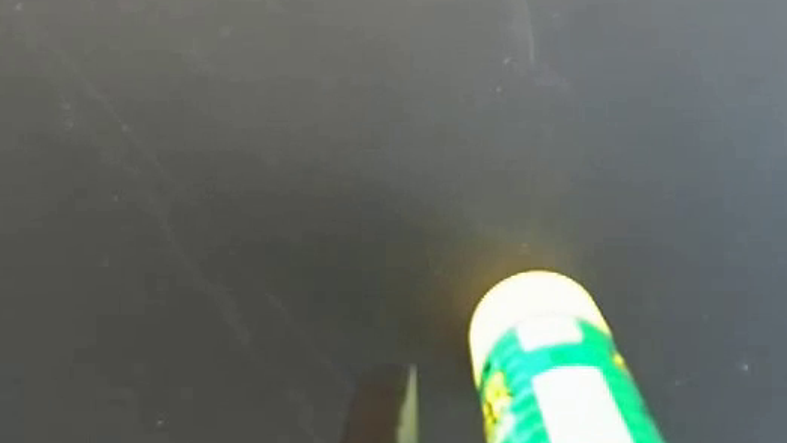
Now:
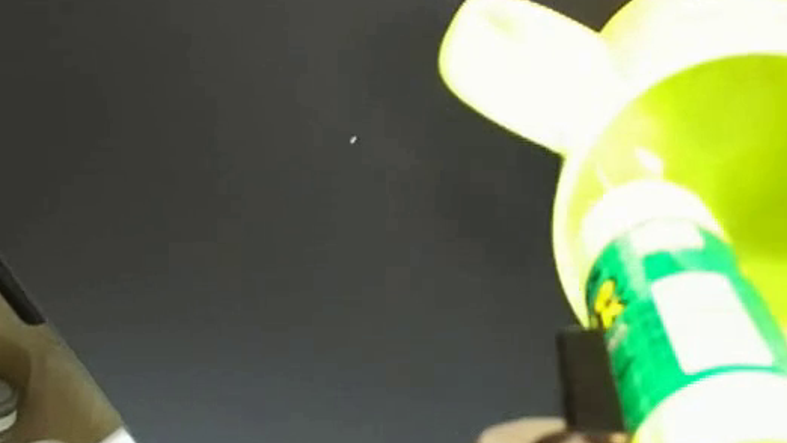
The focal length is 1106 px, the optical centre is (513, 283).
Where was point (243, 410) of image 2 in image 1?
out of view
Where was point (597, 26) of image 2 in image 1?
out of view
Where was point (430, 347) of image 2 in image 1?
out of view
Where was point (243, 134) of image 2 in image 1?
out of view
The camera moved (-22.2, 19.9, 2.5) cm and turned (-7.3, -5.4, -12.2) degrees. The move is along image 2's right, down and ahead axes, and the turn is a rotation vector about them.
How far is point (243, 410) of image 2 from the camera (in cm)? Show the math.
Same point in image 1: out of view, so can't triangulate
Depth ≈ 37.8 cm
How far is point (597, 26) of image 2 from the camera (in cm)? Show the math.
Same point in image 1: out of view, so can't triangulate
Depth ≈ 31.6 cm
